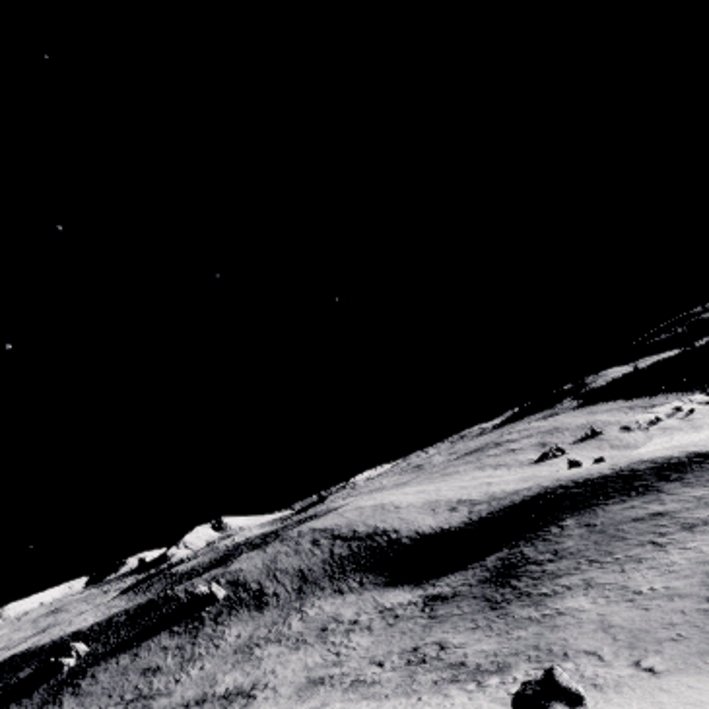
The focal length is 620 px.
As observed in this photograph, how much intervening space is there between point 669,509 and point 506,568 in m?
16.7

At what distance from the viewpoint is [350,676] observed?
159ft

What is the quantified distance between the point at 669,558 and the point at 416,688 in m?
21.4

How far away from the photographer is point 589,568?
4933 cm

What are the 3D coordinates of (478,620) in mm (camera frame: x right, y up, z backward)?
(10432, -22753, -48893)

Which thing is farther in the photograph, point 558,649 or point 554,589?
point 554,589

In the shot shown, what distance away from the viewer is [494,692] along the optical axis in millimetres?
30433

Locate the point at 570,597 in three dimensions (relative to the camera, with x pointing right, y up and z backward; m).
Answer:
(16.08, -18.51, -43.74)

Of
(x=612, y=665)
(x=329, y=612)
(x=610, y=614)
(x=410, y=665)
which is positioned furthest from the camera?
(x=329, y=612)

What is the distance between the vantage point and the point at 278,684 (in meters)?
53.5

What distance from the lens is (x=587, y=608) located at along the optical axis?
39235 mm

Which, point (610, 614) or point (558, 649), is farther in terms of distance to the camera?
point (610, 614)

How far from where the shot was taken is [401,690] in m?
38.2

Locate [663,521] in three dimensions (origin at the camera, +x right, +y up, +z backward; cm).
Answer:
(2777, -1561, -5392)

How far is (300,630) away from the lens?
71.6 m

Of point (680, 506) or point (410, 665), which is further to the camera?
point (680, 506)

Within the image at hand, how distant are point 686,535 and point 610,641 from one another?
20518 millimetres

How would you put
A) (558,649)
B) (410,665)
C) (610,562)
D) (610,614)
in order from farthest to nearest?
(610,562)
(410,665)
(610,614)
(558,649)

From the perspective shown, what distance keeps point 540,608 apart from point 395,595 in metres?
32.5

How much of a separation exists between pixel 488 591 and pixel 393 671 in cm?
1521

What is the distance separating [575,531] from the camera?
62.3m

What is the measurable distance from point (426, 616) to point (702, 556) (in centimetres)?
2698

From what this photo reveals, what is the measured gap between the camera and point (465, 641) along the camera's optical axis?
1760 inches
